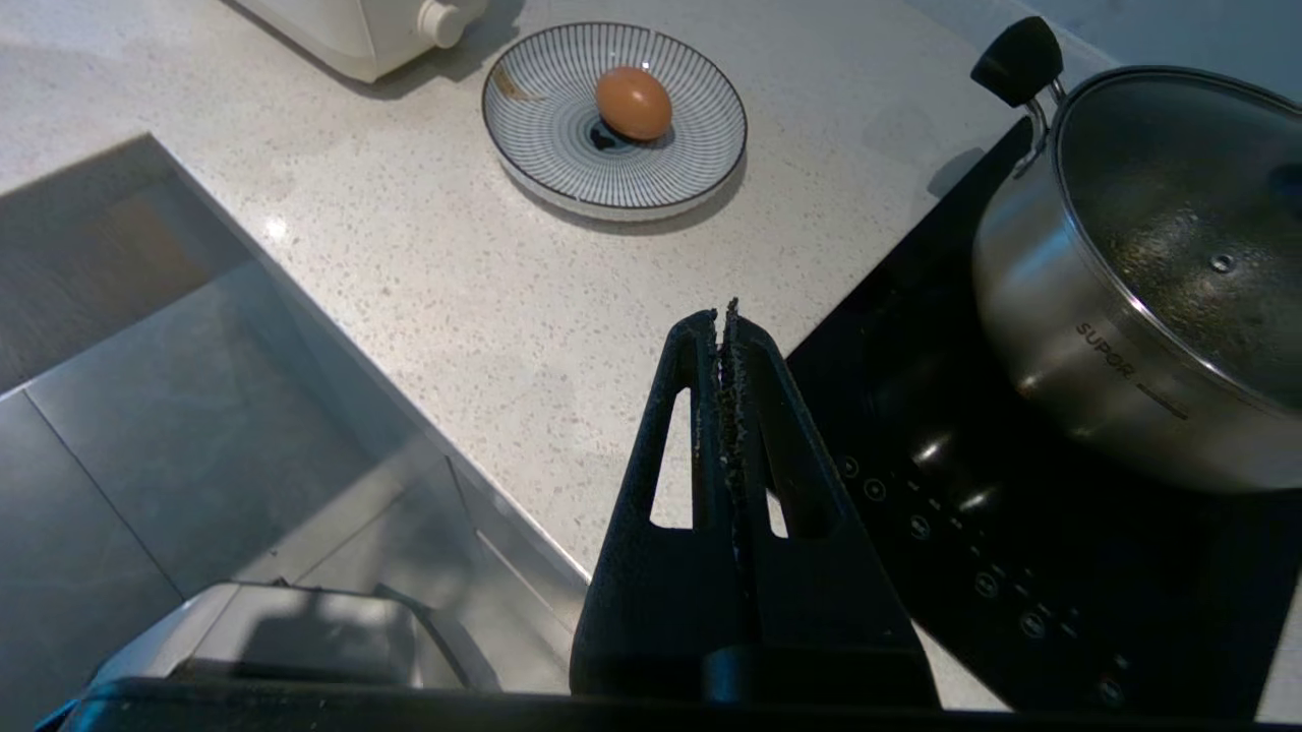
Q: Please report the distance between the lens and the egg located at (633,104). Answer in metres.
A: The egg located at (633,104) has a depth from the camera of 0.437 m.
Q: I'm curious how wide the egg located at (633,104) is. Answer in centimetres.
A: A grasp on the egg located at (633,104) requires a jaw opening of about 5.7 cm.
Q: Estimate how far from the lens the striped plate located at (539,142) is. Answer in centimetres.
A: The distance from the camera to the striped plate located at (539,142) is 44.9 cm.
